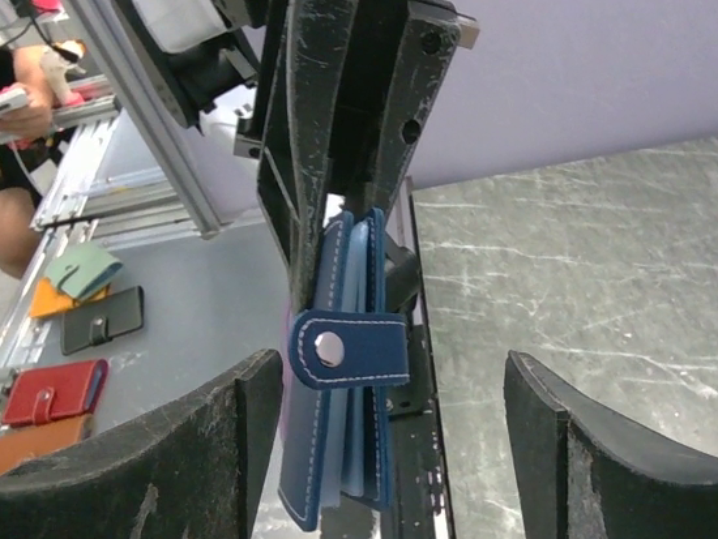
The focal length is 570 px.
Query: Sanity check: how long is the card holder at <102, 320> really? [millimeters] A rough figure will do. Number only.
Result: 115
